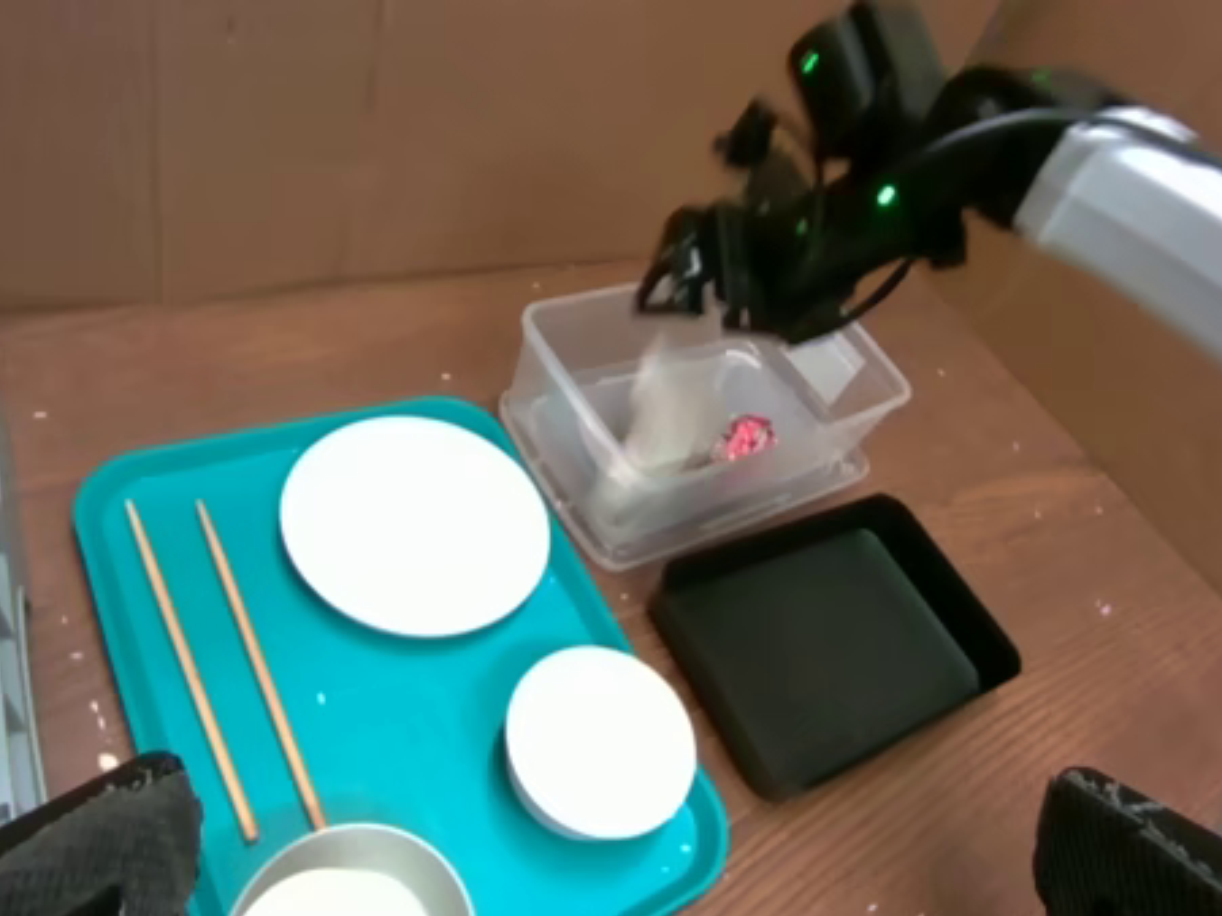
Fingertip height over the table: 442 millimeters.
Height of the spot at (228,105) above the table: 169 millimeters.
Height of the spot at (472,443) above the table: 23 millimeters.
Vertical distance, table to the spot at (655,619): 0 millimeters.
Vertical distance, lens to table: 532 millimeters.
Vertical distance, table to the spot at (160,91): 178 millimeters.
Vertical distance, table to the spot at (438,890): 37 millimeters.
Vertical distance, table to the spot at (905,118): 371 millimeters.
